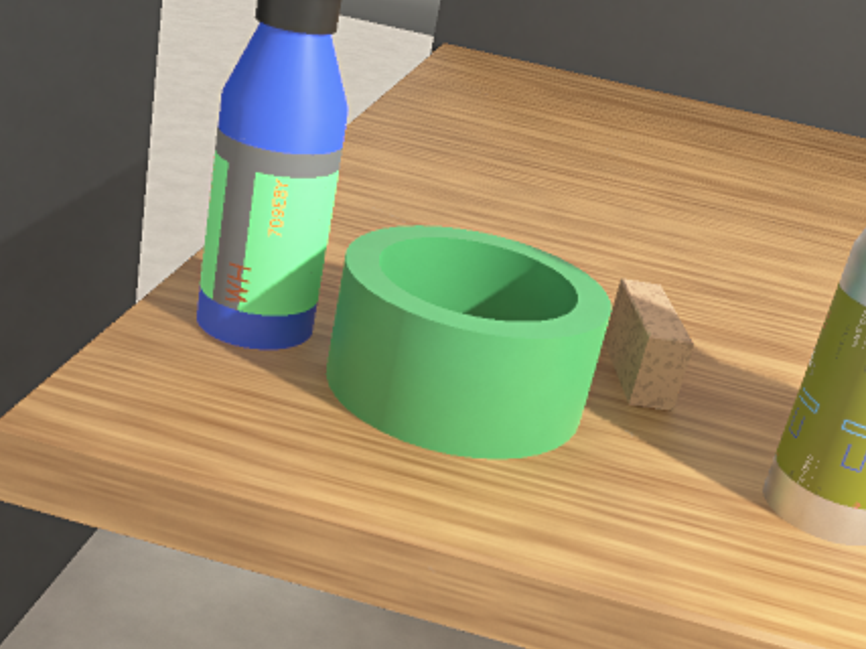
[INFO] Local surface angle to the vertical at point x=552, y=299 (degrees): 0°
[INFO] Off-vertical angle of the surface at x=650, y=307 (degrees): 89°
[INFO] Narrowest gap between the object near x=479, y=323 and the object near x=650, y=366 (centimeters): 2 cm
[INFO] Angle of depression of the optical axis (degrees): 24°
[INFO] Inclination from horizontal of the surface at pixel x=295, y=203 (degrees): 90°
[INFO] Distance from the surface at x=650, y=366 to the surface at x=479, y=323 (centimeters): 10 cm
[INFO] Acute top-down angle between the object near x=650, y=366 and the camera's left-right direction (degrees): 88°
